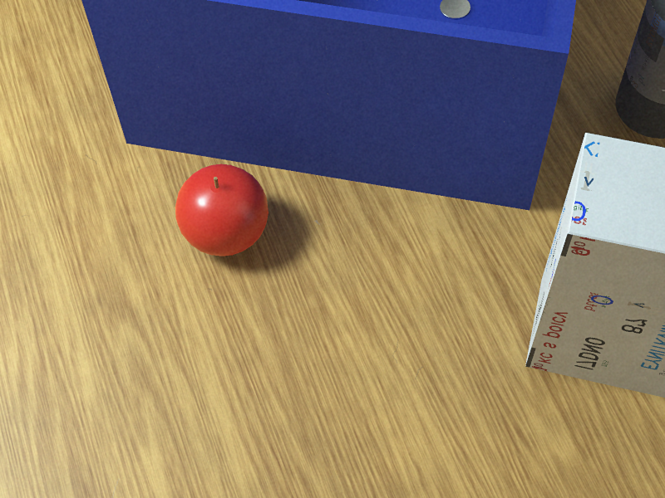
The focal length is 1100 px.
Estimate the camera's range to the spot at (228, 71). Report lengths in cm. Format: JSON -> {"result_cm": 71.8}
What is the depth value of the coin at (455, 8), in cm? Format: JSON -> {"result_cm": 87.3}
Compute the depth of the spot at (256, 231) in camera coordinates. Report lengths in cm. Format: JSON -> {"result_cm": 74.0}
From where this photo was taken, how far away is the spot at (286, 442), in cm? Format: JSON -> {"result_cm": 69.9}
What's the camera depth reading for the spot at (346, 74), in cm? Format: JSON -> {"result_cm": 69.5}
